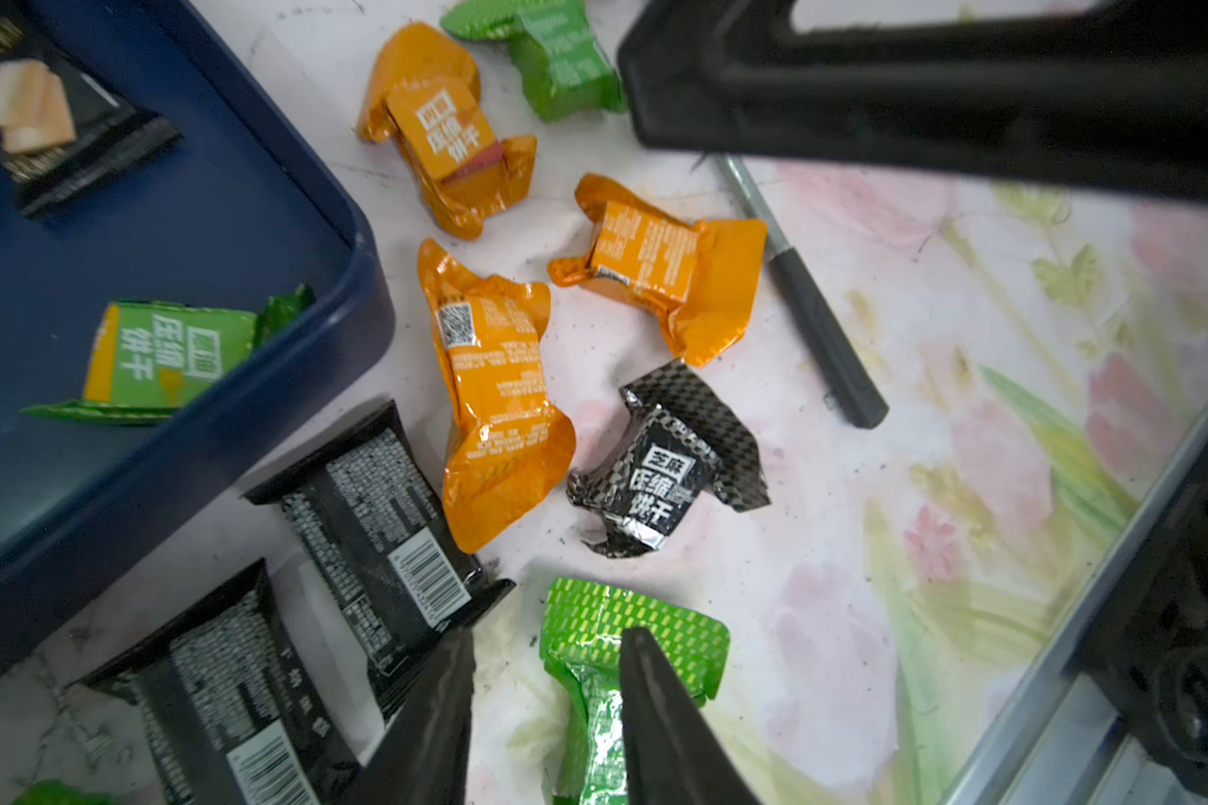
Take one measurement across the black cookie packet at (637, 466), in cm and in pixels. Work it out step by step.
Actual span ≈ 6.5 cm
Edge pixels: (568, 495), (741, 424)
Span in pixels = √((741 - 568)² + (495 - 424)²) = 187 px
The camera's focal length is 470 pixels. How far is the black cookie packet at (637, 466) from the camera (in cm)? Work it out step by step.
Depth = focal length × actual span / span in pixels = 470 × 6.5 / 187 = 16.3 cm
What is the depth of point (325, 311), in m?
0.12
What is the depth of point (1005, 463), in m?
0.22
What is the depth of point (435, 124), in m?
0.18
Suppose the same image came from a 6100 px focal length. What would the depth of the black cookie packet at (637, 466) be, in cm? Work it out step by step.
Depth = focal length × actual span / span in pixels = 6100 × 6.5 / 187 = 212.0 cm
